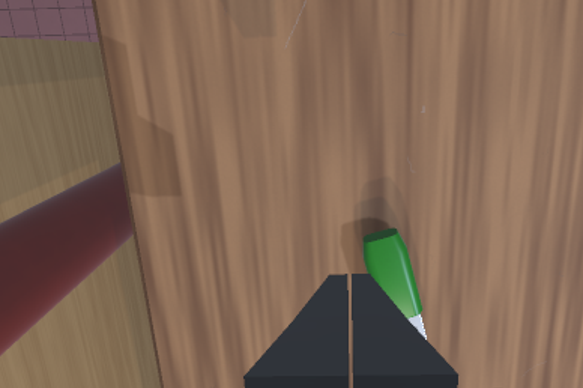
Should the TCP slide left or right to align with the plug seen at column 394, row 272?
right
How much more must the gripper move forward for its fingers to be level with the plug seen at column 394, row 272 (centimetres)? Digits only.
4.4
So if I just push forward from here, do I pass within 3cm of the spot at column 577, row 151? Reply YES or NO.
NO
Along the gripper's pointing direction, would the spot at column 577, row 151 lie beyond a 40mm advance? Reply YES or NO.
YES
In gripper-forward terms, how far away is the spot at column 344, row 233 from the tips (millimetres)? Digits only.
54
